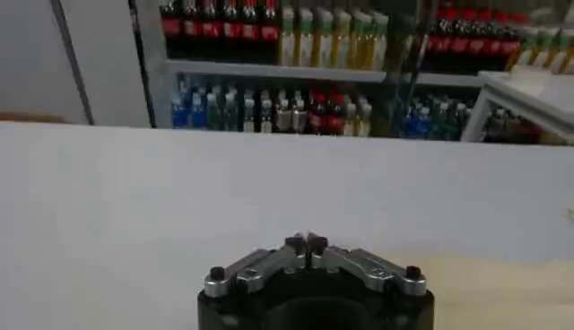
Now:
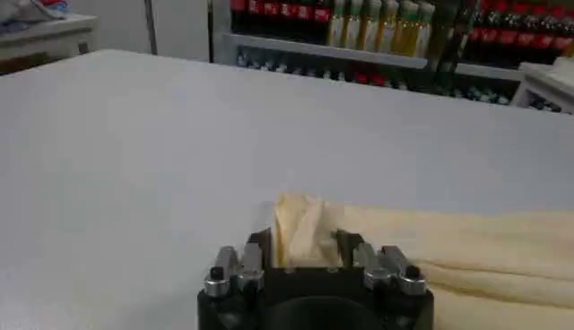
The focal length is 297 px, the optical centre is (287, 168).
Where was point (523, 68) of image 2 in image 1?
[482, 77]
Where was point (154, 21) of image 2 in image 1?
[74, 46]
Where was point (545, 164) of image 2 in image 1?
out of view
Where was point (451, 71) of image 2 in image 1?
[411, 82]
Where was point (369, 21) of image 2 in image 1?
[322, 37]
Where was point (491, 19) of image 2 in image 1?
[444, 27]
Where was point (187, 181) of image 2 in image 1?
out of view
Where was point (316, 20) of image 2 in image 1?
[264, 38]
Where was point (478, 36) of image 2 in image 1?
[433, 45]
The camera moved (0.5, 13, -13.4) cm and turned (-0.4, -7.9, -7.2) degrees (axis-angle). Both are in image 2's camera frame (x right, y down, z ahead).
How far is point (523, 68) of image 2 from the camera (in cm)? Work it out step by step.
In image 1: (482, 77)
Lens distortion: small
With the camera's turn undone = (482, 77) rotated by (0.4, 7.9, 7.2) degrees = (559, 95)
Disparity in x = 559 - 523 = 36 px
Pixels from centre = 559 - 287 = 272 px
Depth = (focal length * move right - pixels from centre * move ahead) / disparity = (297 * 0.5 - 272 * (-13.4)) / 36 = (148.5 - (-3644.8)) / 36 = 3793.3 / 36 = 105.4 cm
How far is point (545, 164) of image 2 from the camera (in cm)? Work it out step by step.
In image 1: out of view, so can't triangulate
Estimated depth ≈ 40.2 cm
